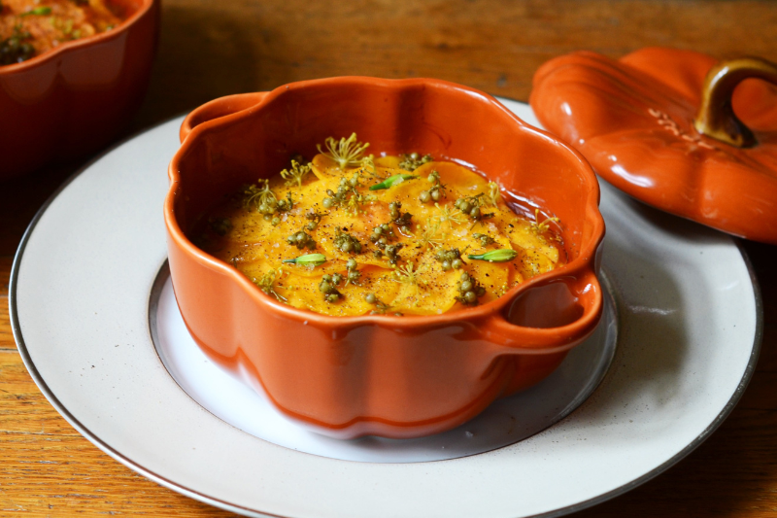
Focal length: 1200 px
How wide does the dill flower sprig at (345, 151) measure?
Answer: 1.7 cm.
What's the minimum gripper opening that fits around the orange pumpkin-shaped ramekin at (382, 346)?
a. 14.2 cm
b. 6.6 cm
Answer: a
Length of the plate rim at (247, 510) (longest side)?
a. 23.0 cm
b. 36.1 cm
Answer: a
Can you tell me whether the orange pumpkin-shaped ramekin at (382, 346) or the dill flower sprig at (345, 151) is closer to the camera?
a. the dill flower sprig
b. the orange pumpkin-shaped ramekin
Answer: b
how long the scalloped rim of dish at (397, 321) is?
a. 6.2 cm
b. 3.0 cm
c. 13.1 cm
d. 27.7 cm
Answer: c
